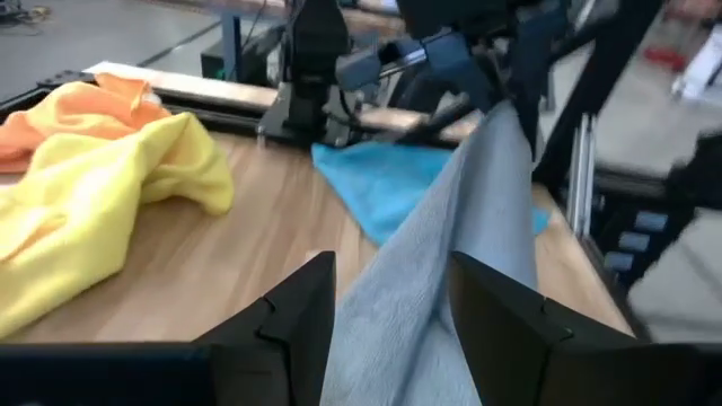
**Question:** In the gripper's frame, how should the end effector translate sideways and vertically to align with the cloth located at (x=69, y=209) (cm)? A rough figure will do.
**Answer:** 26 to the left / 5 down

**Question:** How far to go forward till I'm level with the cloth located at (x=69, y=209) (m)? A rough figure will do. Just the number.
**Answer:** 0.19

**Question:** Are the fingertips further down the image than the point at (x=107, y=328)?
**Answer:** no

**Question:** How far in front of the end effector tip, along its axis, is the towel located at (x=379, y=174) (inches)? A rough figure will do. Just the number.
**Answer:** 14

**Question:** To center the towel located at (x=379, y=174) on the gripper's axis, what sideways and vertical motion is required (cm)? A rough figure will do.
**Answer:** 1 to the right / 7 down

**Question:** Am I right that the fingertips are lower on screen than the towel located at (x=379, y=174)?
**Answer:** yes

